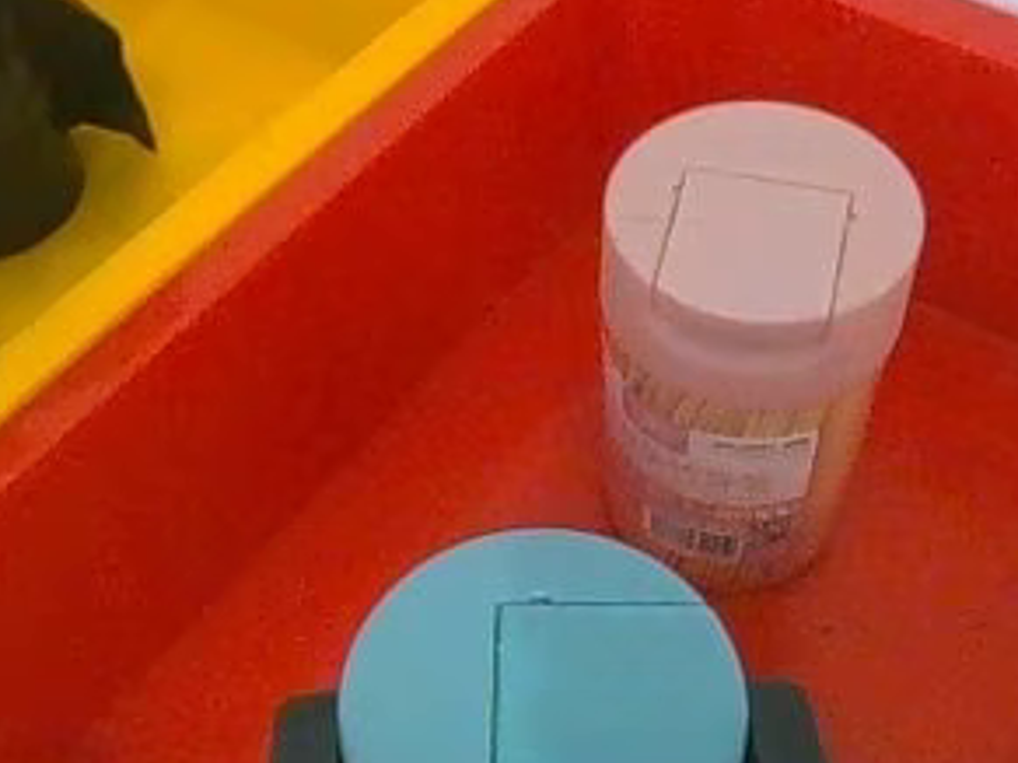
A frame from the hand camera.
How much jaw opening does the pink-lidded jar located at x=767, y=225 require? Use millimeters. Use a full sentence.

The width of the pink-lidded jar located at x=767, y=225 is 44 millimeters.

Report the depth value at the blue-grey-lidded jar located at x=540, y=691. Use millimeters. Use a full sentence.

The camera sees the blue-grey-lidded jar located at x=540, y=691 at a depth of 151 millimeters.

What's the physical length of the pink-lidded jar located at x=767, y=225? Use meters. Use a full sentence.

The real-world length of the pink-lidded jar located at x=767, y=225 comes to approximately 0.088 meters.

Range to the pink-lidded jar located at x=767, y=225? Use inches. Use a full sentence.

In this image, the depth of the pink-lidded jar located at x=767, y=225 is roughly 8.4 inches.

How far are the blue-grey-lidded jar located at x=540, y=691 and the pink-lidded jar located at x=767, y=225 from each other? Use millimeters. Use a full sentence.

The estimated distance from the pink-lidded jar located at x=767, y=225 to the blue-grey-lidded jar located at x=540, y=691 is 94 millimeters.

